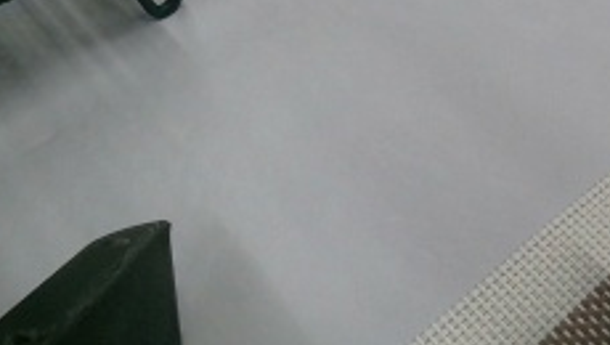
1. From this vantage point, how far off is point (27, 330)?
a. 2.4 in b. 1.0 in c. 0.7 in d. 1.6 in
a. 2.4 in
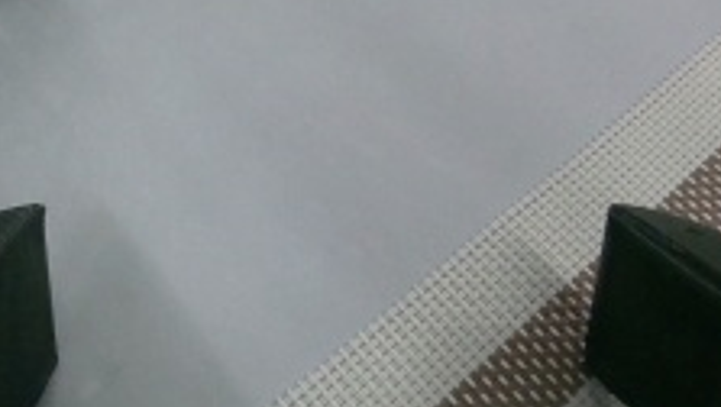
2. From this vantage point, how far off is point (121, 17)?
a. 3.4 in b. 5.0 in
b. 5.0 in
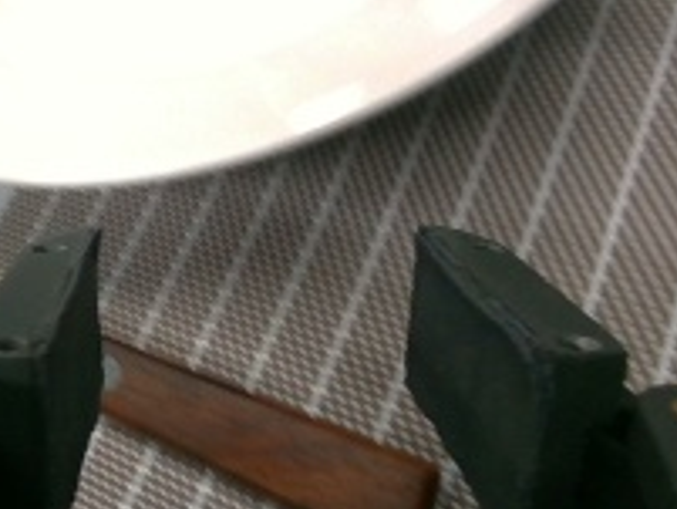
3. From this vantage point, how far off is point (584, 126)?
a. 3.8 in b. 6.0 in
b. 6.0 in
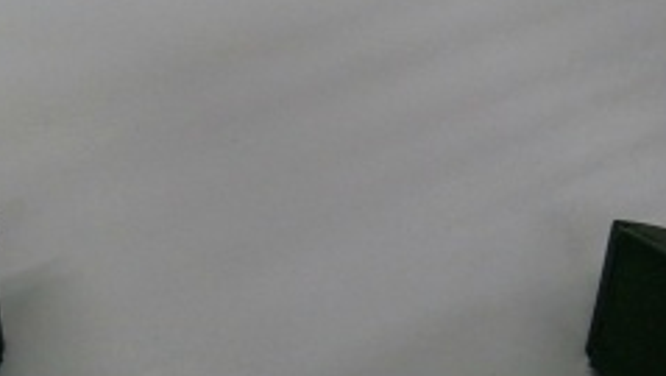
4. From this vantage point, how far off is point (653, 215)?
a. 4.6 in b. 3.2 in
a. 4.6 in
